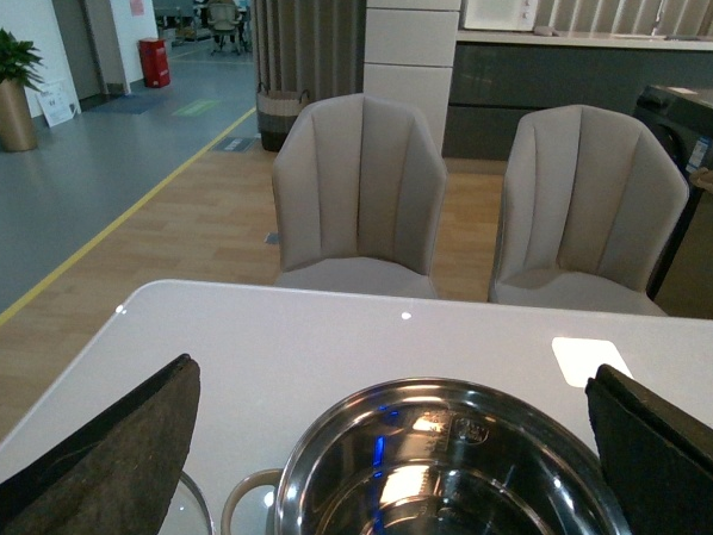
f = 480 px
d(the spot at pixel (533, 518), the pot at (445, 472)): 0.08 m
the spot at pixel (353, 134) range from camera: 1.33 m
measured depth of the pot at (445, 472): 0.41 m
farther from lens, the spot at pixel (711, 408) or the spot at pixel (513, 144): the spot at pixel (513, 144)
lens-to-spot at pixel (314, 184) distance: 1.37 m
